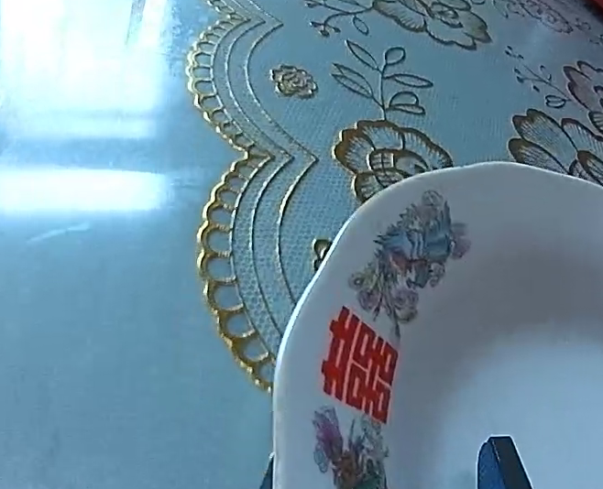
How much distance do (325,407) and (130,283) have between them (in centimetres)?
7.4

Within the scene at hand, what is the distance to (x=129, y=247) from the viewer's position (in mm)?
159

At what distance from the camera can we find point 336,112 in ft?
0.739

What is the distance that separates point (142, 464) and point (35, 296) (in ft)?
0.179

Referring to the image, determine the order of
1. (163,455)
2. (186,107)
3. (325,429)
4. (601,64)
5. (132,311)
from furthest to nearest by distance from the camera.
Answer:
(601,64)
(186,107)
(132,311)
(163,455)
(325,429)

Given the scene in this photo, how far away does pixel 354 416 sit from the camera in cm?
10.8

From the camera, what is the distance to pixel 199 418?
13.4cm

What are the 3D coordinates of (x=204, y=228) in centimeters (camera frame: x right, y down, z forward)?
(-3.0, -0.5, 17.1)

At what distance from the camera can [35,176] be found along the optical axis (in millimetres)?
165

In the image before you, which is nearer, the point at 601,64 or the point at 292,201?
the point at 292,201

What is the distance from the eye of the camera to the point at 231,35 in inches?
9.47

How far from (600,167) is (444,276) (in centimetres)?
18.1

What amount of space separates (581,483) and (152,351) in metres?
0.126

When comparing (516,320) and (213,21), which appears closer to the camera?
(516,320)

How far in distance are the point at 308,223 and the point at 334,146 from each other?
4.3cm

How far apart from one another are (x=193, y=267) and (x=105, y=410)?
0.050 metres

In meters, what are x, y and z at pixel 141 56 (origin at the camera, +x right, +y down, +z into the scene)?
(-0.067, -0.077, 0.215)

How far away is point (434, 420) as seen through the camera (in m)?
0.130

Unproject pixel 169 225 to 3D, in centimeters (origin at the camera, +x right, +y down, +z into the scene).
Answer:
(-4.0, -0.6, 16.8)

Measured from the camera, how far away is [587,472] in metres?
0.140

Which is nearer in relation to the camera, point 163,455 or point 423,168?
point 163,455

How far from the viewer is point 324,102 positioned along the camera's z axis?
0.227 meters

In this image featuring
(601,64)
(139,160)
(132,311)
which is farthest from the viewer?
(601,64)
